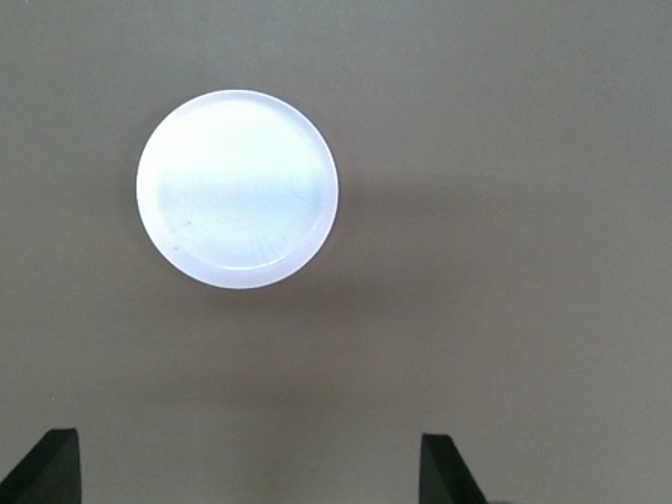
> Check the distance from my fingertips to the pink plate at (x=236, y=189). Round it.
about 16 in
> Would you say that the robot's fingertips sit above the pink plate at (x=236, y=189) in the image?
no
